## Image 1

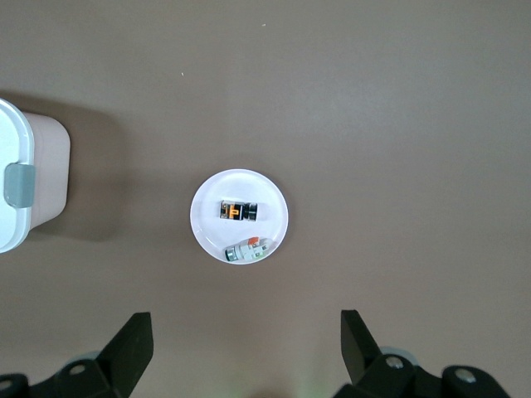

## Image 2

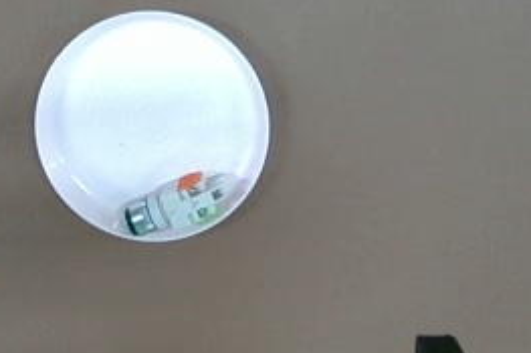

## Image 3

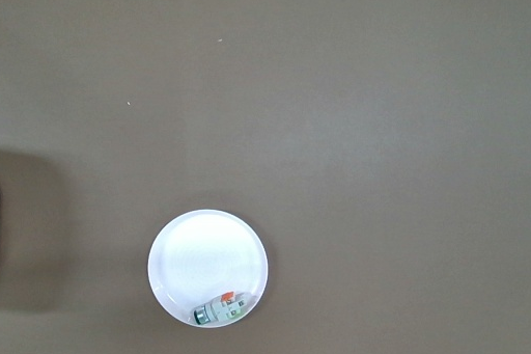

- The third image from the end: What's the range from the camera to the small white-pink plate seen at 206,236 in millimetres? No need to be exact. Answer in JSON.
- {"result_mm": 625}
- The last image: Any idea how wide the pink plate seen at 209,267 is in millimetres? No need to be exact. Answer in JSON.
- {"result_mm": 186}
